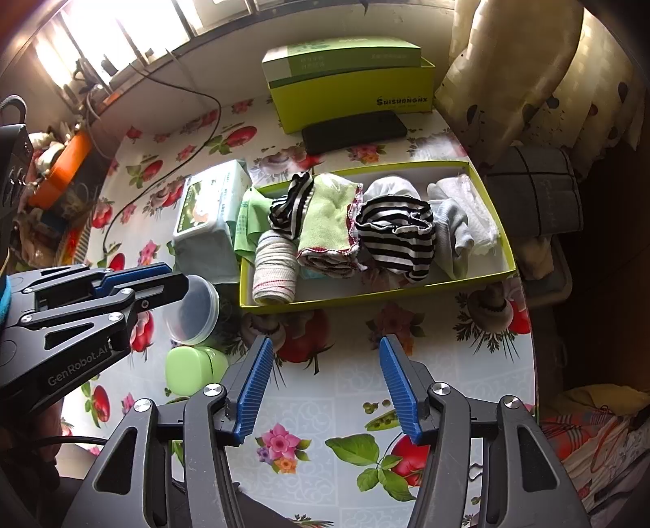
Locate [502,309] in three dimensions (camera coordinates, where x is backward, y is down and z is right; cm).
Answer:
(-21.8, 3.6, 19.1)

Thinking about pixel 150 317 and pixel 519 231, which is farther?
pixel 519 231

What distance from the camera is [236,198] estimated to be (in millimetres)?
275

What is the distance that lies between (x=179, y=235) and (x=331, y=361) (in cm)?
21.7

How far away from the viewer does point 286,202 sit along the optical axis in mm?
242

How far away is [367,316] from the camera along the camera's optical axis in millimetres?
246

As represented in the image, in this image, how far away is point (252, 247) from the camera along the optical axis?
10.38 inches

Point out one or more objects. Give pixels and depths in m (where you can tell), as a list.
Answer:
- shallow lime-green box [365, 298]: 0.226 m
- folded green cloth [329, 227]: 0.218 m
- clear plastic tub [195, 310]
- rolled beige sock [274, 270]: 0.232 m
- green round case [191, 367]: 0.195 m

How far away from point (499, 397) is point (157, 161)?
29.81 inches

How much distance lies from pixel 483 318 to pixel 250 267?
25.4 cm

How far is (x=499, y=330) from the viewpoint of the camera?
212mm

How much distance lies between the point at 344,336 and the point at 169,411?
192 millimetres

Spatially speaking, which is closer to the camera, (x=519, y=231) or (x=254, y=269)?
(x=254, y=269)

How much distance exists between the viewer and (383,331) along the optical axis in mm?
238

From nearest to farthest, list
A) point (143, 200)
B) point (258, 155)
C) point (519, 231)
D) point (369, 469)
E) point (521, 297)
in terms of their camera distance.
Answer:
point (369, 469) → point (521, 297) → point (258, 155) → point (143, 200) → point (519, 231)

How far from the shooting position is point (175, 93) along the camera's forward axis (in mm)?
395

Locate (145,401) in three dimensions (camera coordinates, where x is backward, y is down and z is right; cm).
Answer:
(-6.4, 4.5, -6.4)

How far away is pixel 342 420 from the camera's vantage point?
0.693ft
